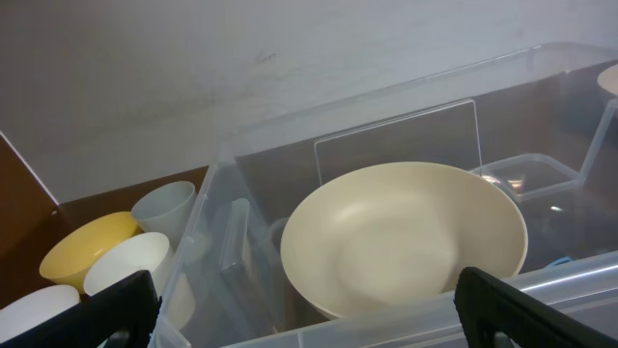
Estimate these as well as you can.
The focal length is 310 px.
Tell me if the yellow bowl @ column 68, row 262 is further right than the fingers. no
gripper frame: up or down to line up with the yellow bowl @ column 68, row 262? down
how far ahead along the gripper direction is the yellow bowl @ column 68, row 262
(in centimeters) roughly 23.9 cm
